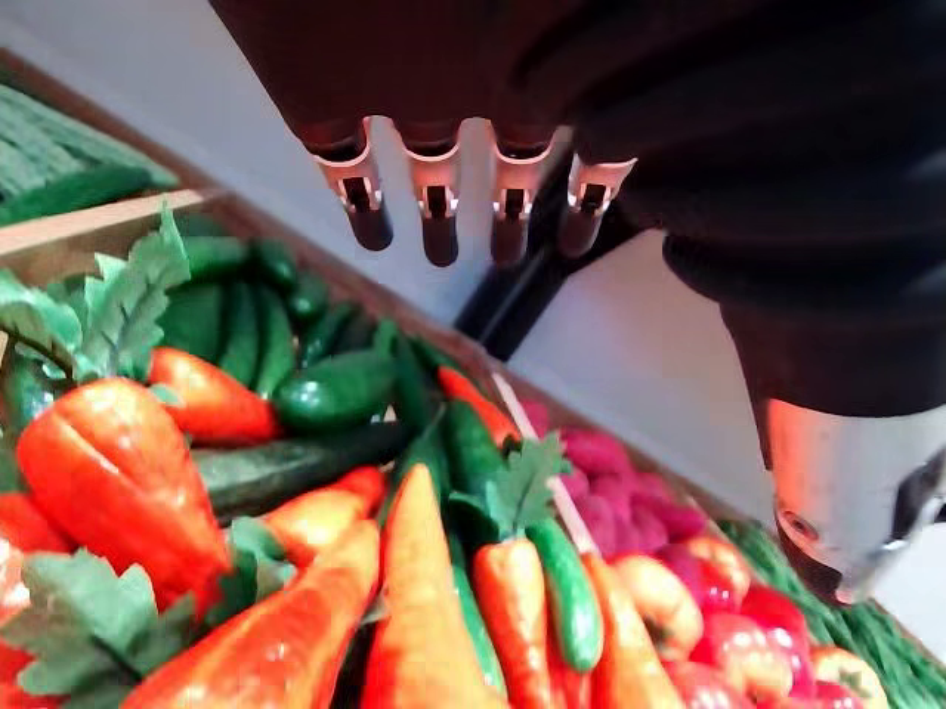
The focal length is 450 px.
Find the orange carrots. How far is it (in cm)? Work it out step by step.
Location: (120, 473)
Endpoints: (51, 407), (220, 576)
Apparent span = √((220 - 51)² + (576 - 407)²) = 239 px
Actual span ≈ 6.8 cm
Distance from the camera = focal length · actual span / apparent span = 450 · 6.8 / 239 = 12.8 cm
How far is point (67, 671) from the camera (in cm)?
10.2
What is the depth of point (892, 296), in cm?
6.7
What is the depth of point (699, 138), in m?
0.062
